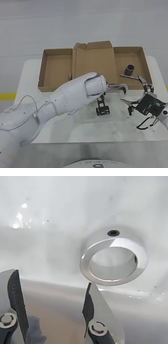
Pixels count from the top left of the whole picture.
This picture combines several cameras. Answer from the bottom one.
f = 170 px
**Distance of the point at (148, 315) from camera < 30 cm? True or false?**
True

